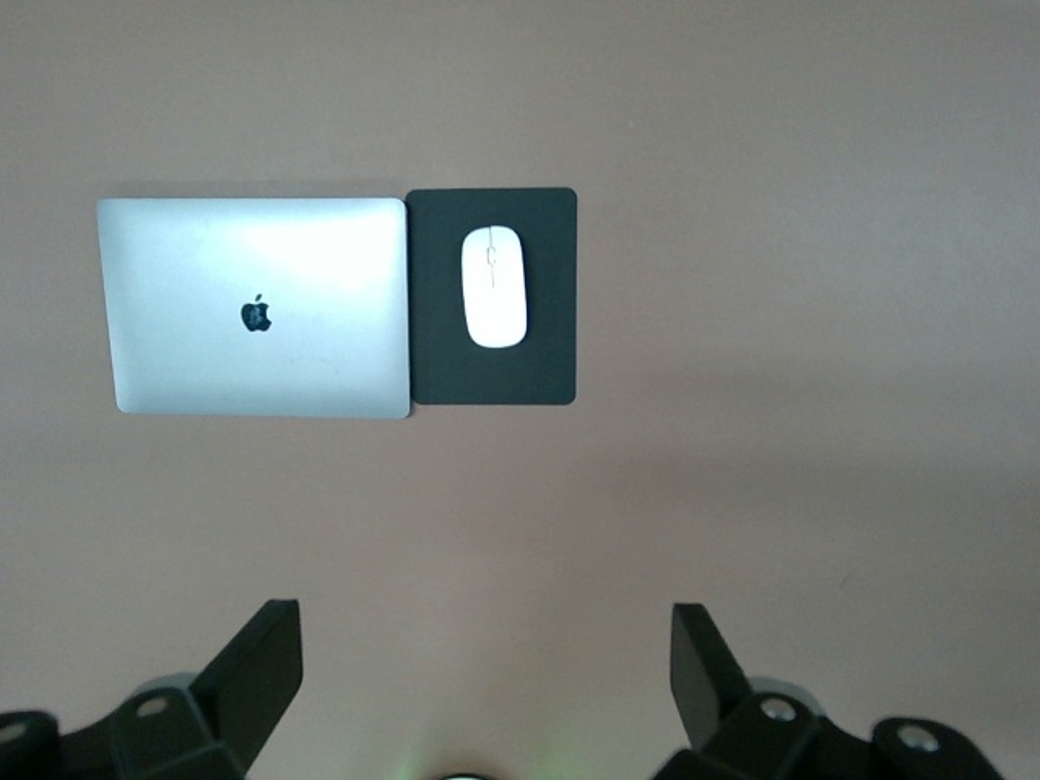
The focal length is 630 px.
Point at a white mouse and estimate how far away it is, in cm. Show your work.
Pixel: (493, 255)
Endpoints: (489, 226), (498, 346)
Size in pixels = √((498 - 489)² + (346 - 226)²) = 120 px
True size ≈ 11.3 cm
Depth = focal length × true size / size in pixels = 630 × 11.3 / 120 = 59.3 cm
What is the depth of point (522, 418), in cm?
62.9
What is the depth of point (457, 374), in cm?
62.4
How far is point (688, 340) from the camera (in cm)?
61.1
